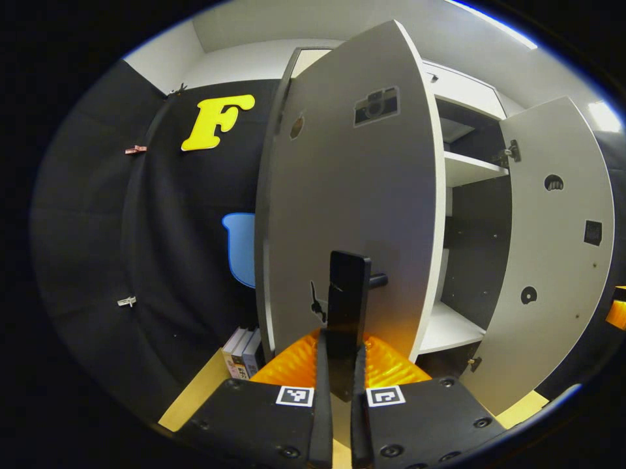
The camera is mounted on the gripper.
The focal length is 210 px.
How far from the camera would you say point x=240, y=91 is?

0.196 m

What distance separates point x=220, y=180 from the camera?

0.203 m

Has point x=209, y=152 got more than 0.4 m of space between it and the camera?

no

